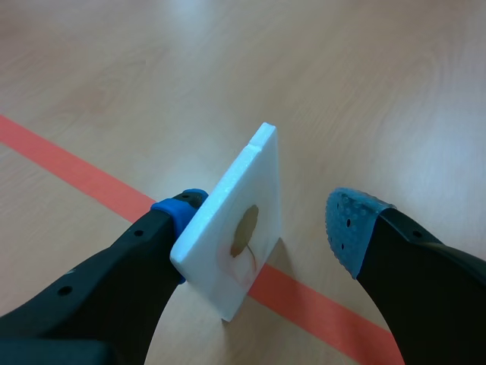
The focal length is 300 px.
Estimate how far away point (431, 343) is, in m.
0.085
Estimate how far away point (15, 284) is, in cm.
15.9
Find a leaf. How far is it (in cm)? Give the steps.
Position in the image: (246, 226)
Edge pixels: (233, 256), (255, 205)
Apparent size = sqrt((255 - 233)**2 + (256 - 205)**2) = 56 px
Physical size ~ 2.1 cm
Distance = focal length * physical size / apparent size = 300 * 2.1 / 56 = 11.2 cm
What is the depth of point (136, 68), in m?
0.259
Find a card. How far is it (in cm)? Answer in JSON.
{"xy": [241, 195], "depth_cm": 9.8}
